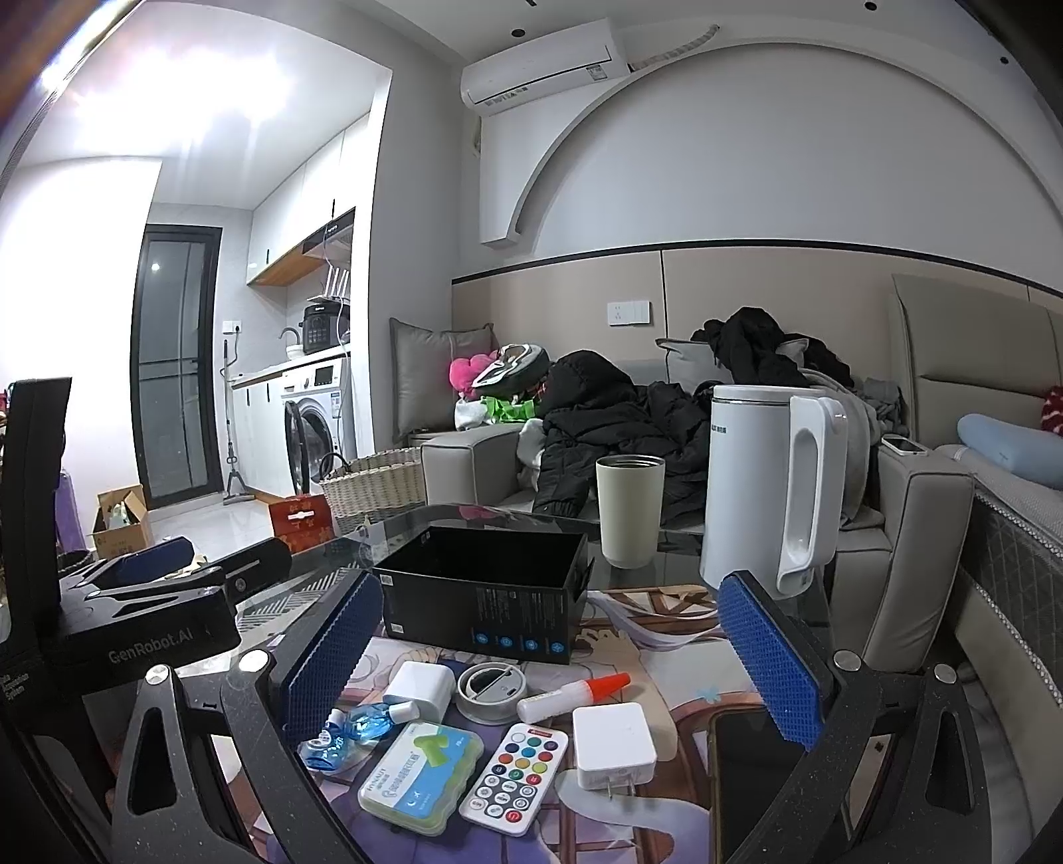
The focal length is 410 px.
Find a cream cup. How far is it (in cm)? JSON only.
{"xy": [628, 509], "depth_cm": 46.2}
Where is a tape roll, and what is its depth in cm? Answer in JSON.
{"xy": [490, 690], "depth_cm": 25.3}
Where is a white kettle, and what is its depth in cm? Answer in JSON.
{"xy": [771, 486], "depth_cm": 35.9}
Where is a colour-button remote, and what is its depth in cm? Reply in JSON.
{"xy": [515, 776], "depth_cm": 18.4}
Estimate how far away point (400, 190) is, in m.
1.45
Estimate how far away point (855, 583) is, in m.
0.64
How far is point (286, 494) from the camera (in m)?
2.14
